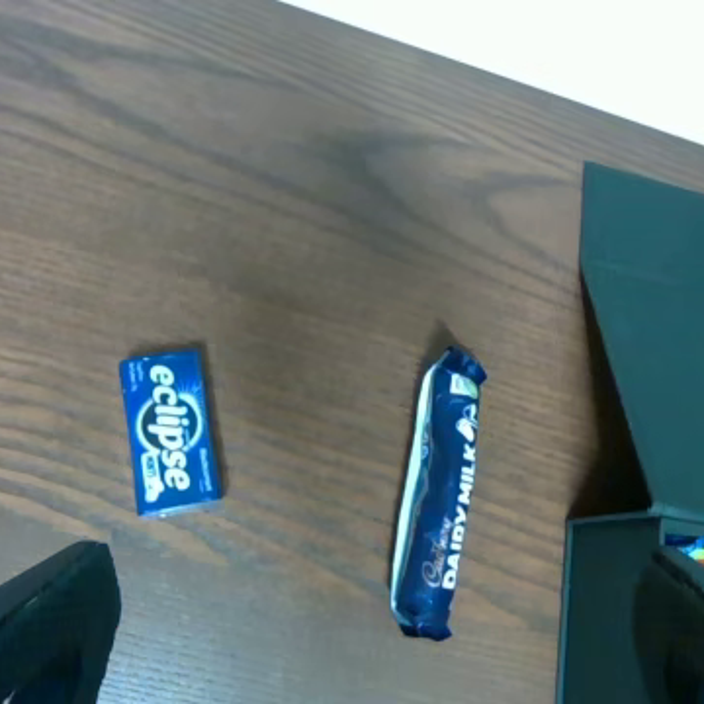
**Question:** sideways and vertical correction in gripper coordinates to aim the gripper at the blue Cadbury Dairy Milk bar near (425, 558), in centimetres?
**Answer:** Right by 2.7cm, then down by 15.7cm

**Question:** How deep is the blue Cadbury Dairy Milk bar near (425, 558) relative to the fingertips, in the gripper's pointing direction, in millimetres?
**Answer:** 166mm

